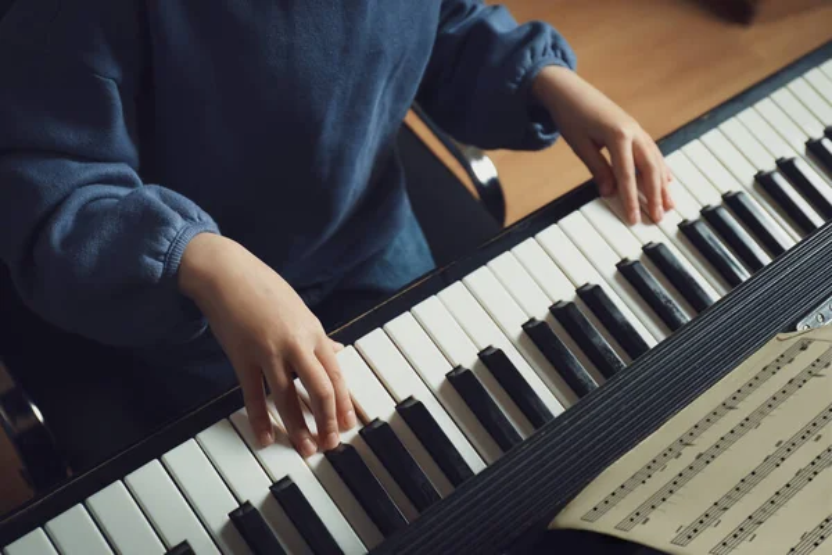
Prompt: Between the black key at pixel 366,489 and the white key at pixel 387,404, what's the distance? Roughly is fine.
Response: 7 cm.

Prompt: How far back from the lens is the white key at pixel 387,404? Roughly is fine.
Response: 87 cm.

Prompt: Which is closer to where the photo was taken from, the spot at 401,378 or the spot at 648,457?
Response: The spot at 648,457.

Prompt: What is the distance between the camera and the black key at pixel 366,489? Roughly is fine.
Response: 83 cm.

